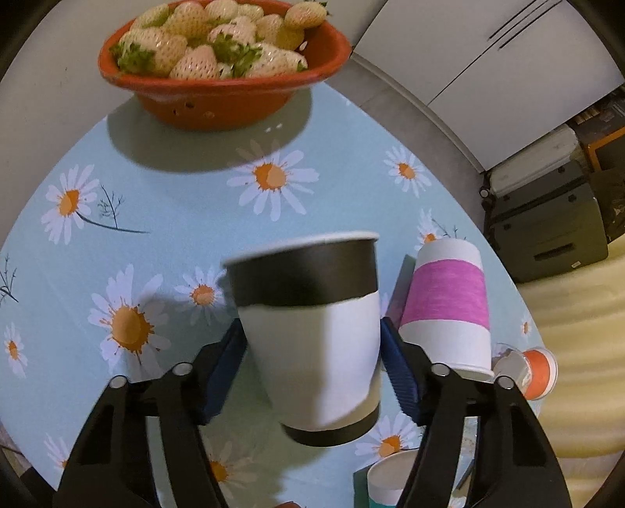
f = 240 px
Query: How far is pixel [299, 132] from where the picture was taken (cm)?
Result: 18.1 centimetres
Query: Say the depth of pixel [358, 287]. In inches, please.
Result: 3.4 inches
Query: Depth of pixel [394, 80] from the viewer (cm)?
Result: 98.7 centimetres
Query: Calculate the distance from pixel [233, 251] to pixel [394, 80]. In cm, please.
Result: 138.1 centimetres
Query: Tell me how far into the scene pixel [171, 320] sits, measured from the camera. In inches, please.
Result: 4.7 inches
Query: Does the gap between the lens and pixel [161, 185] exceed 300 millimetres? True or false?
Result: False
